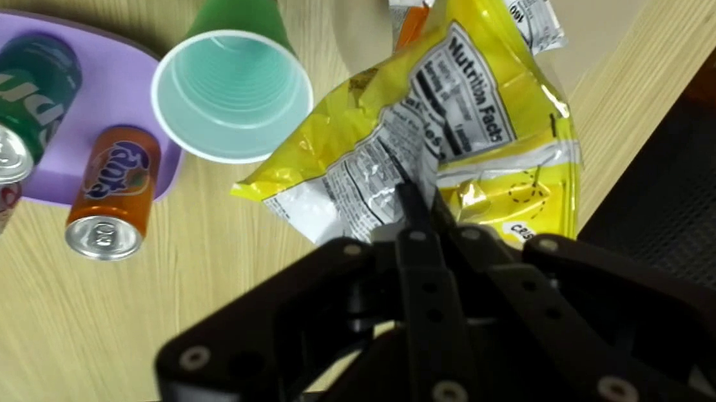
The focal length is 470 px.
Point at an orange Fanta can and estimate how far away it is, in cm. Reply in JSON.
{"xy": [119, 176], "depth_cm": 37.3}
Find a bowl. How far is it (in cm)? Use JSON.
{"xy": [611, 22], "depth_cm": 33.3}
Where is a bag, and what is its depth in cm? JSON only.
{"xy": [475, 93], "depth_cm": 14.9}
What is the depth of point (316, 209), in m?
0.18
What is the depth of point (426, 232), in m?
0.13
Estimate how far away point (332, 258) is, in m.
0.12
